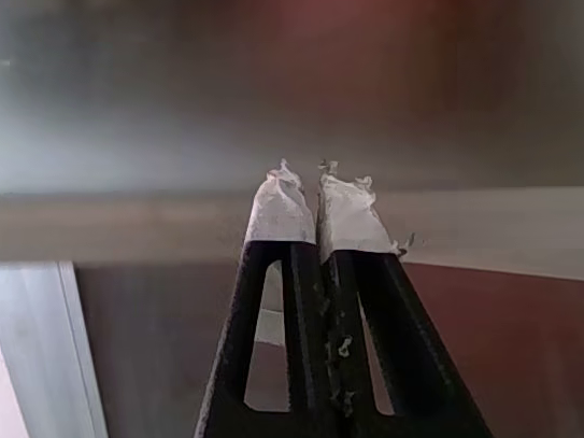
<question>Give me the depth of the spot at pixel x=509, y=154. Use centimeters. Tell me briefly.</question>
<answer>The camera is separated from the spot at pixel x=509, y=154 by 35.4 cm.</answer>
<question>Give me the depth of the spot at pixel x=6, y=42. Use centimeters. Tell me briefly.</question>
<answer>The camera is separated from the spot at pixel x=6, y=42 by 34.0 cm.</answer>
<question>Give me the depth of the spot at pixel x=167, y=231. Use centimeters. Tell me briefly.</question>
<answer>The camera is separated from the spot at pixel x=167, y=231 by 40.0 cm.</answer>
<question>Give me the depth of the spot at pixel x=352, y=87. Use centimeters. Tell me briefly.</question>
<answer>The camera is separated from the spot at pixel x=352, y=87 by 34.6 cm.</answer>
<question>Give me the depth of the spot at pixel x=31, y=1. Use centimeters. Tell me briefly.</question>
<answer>The camera is separated from the spot at pixel x=31, y=1 by 32.9 cm.</answer>
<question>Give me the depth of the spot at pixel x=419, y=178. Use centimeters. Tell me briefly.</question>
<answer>The camera is separated from the spot at pixel x=419, y=178 by 36.2 cm.</answer>
